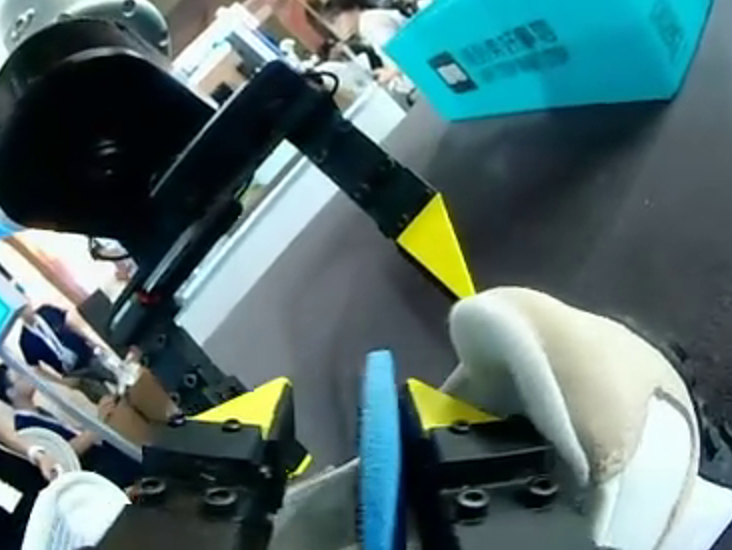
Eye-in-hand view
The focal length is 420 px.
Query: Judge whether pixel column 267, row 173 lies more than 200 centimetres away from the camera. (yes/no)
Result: No.
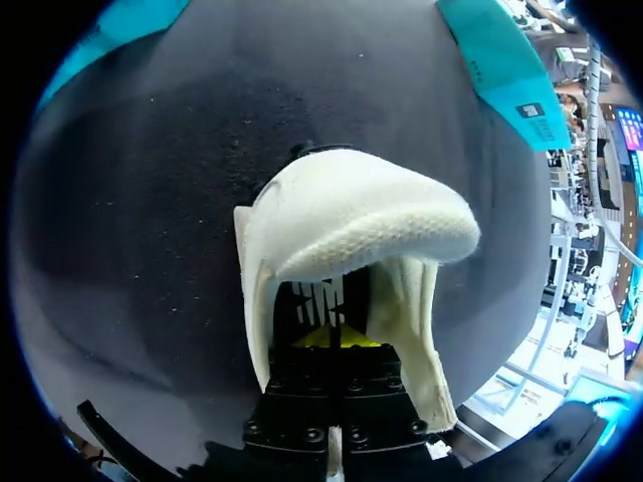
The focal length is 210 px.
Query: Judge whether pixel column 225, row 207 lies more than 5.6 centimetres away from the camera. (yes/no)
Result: Yes.
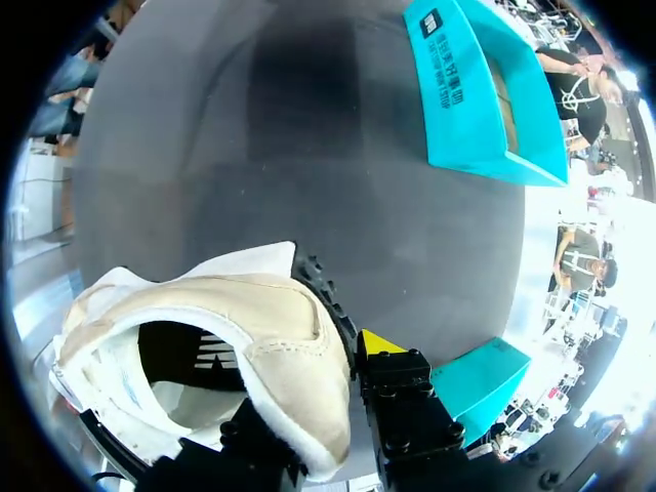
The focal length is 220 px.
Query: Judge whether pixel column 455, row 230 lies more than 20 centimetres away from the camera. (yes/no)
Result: Yes.
